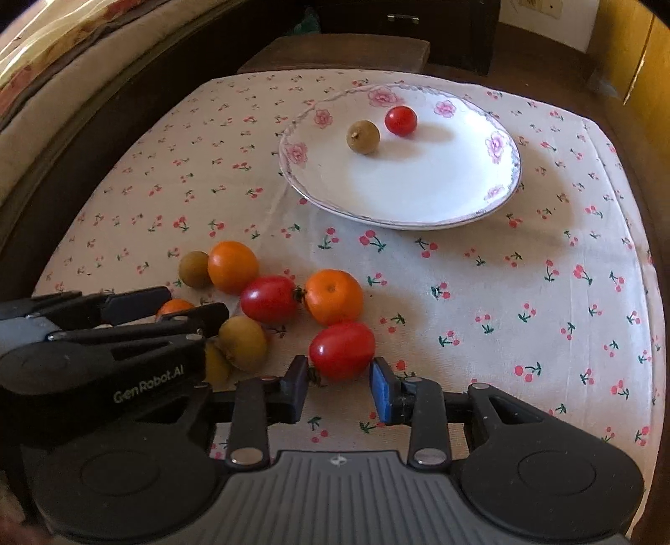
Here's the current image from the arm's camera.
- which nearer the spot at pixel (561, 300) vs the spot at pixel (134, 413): the spot at pixel (134, 413)
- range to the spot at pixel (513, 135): 252mm
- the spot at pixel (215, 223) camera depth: 234mm
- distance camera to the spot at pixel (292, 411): 94mm
